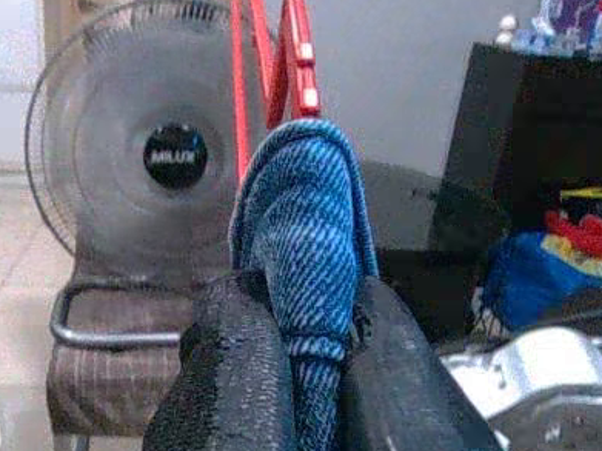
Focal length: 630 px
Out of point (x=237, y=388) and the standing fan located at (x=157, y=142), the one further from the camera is the standing fan located at (x=157, y=142).
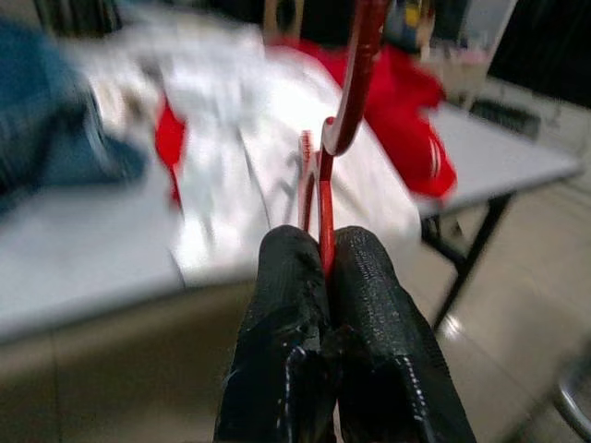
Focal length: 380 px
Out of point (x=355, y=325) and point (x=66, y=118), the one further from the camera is point (x=66, y=118).
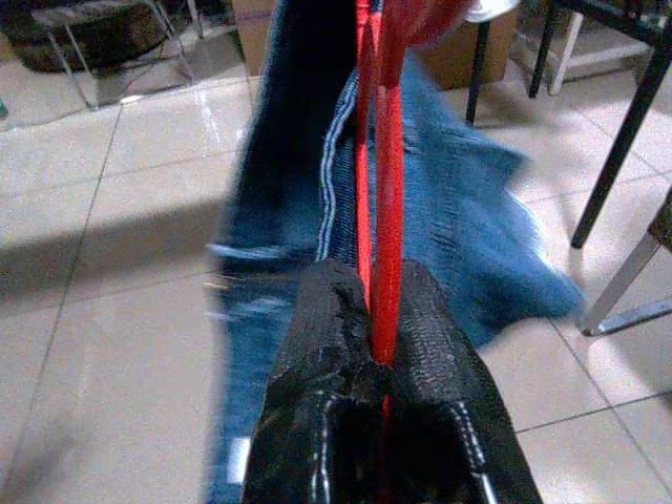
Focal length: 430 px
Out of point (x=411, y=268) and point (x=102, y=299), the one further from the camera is point (x=102, y=299).
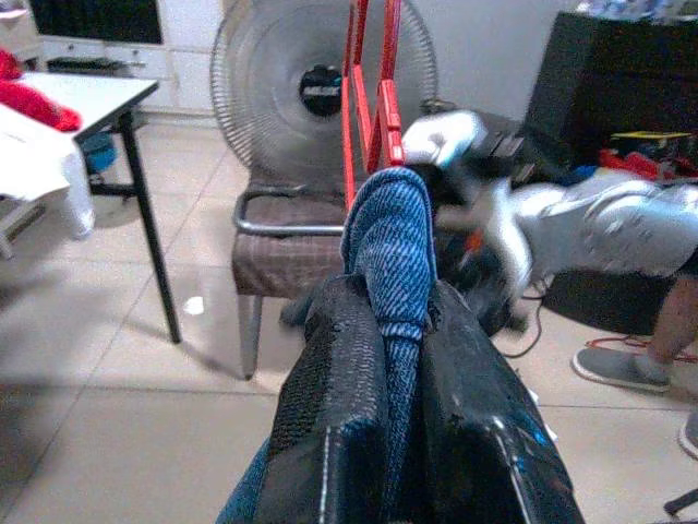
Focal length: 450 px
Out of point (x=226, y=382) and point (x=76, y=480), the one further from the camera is point (x=226, y=382).
